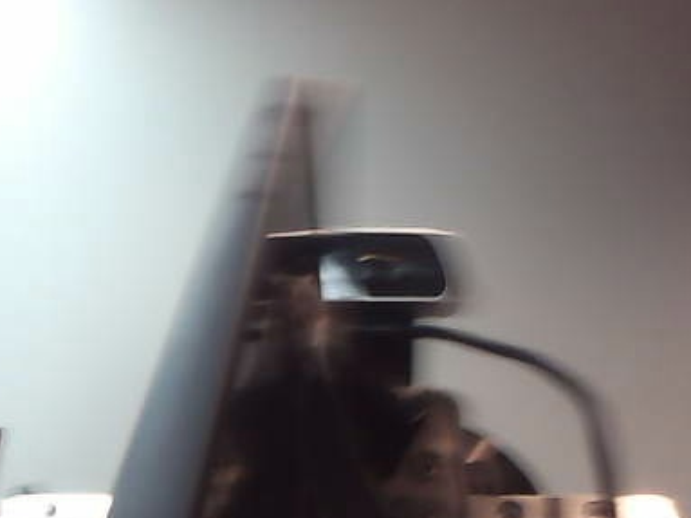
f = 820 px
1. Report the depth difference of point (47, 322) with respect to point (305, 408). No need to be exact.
6 feet
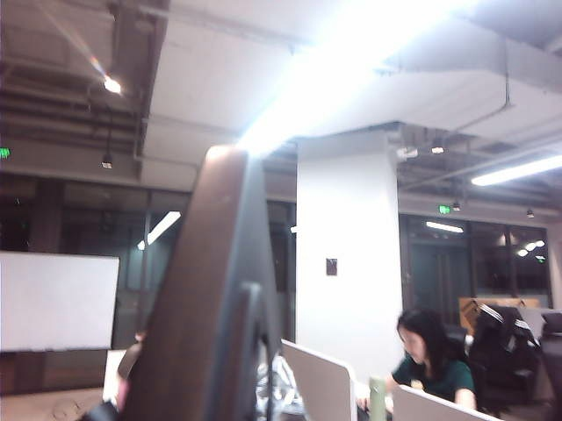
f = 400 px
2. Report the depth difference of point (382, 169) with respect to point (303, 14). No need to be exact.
6 feet
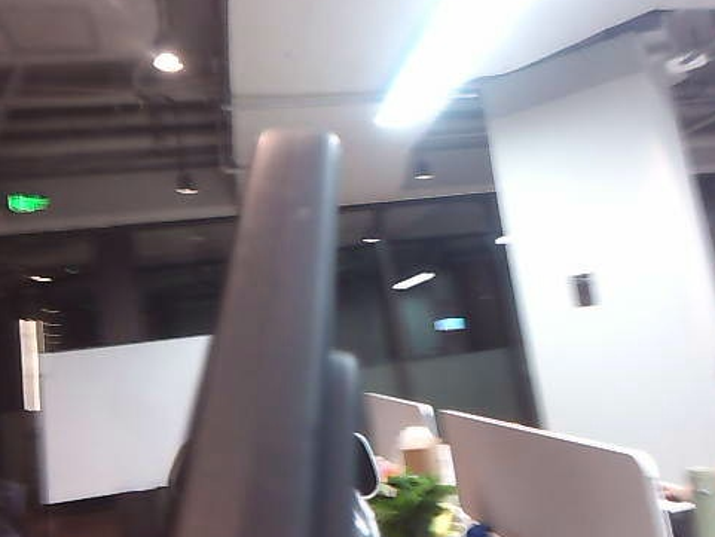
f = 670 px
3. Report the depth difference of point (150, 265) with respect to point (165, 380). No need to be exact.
3 feet
